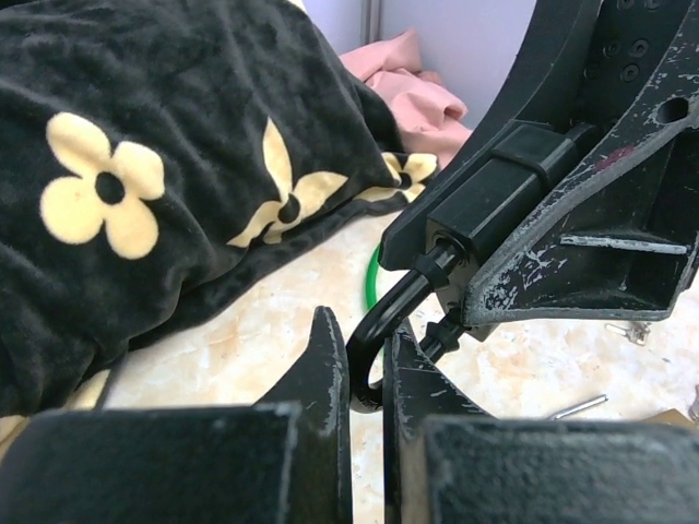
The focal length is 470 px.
In the actual world, the point at (x=691, y=385) is how far from the point at (x=309, y=39) (centimetres)?
about 52.6 cm

Depth of the point at (x=528, y=190) from the viewer (centimetres)?
about 13.3 cm

When you look at this picture and think about how far things are from the camera, which would you say is nearer, the point at (x=498, y=83) or the point at (x=306, y=306)?
the point at (x=306, y=306)

Can you measure the point at (x=306, y=306) to the point at (x=360, y=252) (centimetres)?
about 10.2 cm

How far away from the viewer does the point at (x=691, y=385) sit (centimetres)?
about 44.0 cm

